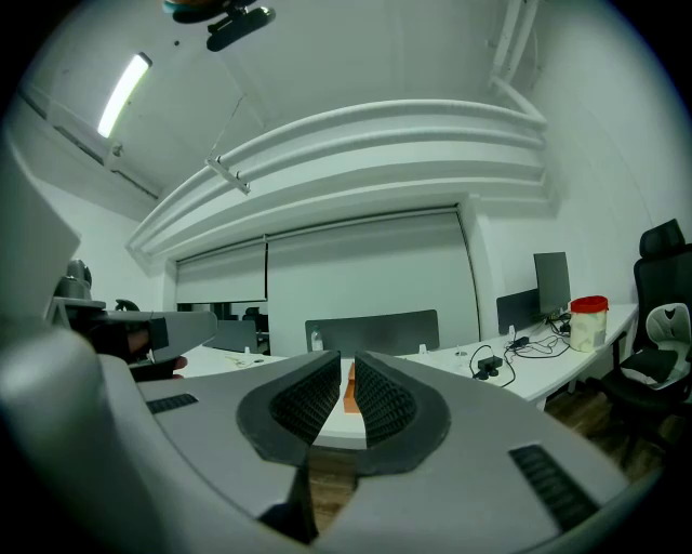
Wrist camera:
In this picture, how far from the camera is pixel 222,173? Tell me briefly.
The distance from the camera to pixel 222,173 is 91.3 centimetres.

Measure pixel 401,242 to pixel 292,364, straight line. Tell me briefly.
The distance of pixel 401,242 from pixel 292,364 is about 132.1 centimetres.

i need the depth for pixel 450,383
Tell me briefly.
From where the picture was taken, pixel 450,383 is about 5.8 centimetres away.

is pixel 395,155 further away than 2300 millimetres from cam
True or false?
False.

